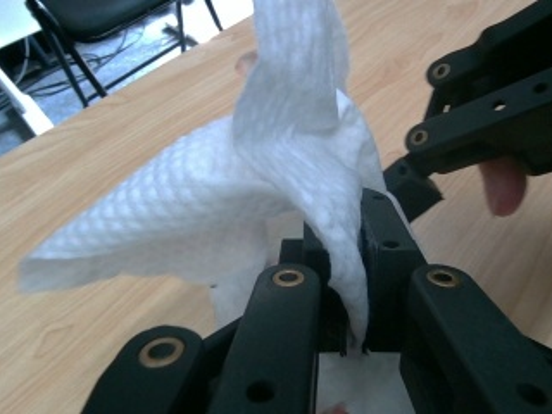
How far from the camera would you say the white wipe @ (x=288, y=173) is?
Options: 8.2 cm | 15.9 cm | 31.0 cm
8.2 cm
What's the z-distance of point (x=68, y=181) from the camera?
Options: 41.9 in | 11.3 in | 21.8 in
11.3 in
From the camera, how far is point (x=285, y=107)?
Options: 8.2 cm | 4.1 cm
8.2 cm
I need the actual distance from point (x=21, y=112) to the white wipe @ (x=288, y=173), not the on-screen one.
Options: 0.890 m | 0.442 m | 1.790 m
1.790 m
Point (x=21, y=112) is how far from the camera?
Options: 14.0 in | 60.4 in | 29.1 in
60.4 in
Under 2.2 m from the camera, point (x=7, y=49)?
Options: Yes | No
Yes
